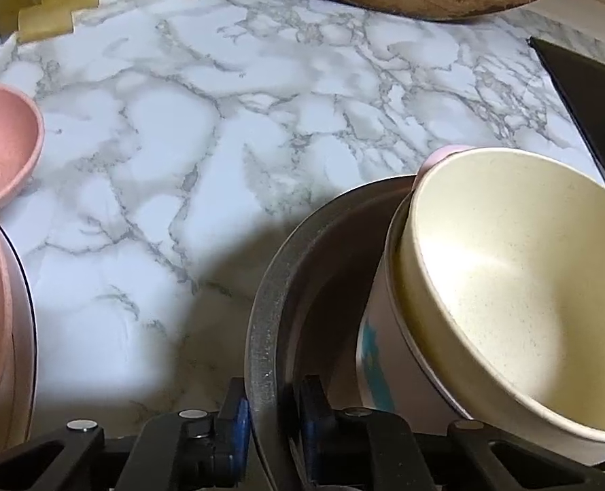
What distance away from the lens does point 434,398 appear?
122 mm

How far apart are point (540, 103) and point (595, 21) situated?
0.280m

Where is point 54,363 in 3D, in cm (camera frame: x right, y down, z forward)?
(-10.3, 4.9, 19.1)

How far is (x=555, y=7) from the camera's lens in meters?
0.533

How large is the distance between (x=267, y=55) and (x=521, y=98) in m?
0.221

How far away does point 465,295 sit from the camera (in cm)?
17.8

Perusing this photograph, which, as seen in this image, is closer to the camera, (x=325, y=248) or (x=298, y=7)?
(x=325, y=248)

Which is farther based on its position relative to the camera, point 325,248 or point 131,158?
point 131,158

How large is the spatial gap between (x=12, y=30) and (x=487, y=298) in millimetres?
365

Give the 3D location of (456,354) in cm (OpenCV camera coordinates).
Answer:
(3.6, 2.5, 11.3)

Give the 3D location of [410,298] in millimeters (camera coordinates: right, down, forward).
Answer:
(27, 13, 125)

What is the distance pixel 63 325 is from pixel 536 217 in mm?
200

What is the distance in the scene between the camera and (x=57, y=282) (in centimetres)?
21.3

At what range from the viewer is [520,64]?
444mm

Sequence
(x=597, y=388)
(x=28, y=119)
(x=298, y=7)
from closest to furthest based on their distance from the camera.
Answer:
(x=597, y=388)
(x=28, y=119)
(x=298, y=7)

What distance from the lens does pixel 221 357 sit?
209 mm

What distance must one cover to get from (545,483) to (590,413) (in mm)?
104

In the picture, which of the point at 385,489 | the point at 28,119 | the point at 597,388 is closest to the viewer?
the point at 385,489

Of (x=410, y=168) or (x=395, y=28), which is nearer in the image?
(x=410, y=168)

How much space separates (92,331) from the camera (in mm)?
203

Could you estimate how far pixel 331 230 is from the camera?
0.173 m

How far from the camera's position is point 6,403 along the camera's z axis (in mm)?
139

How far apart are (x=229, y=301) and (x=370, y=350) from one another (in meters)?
0.100
